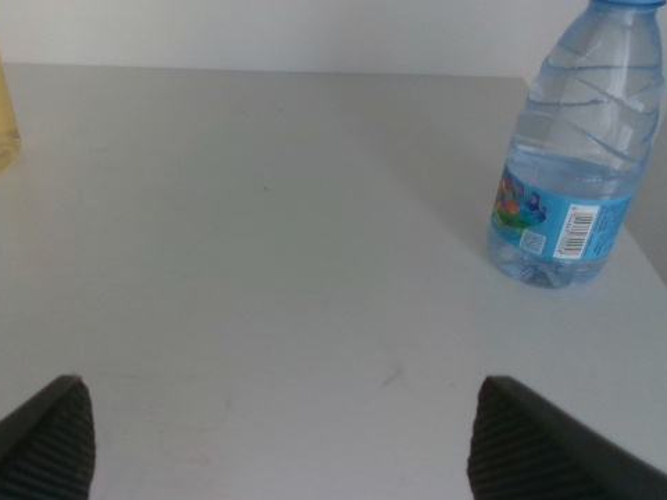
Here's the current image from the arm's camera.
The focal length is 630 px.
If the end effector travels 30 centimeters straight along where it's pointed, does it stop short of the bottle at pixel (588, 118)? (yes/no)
No.

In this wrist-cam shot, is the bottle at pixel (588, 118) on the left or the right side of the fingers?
right

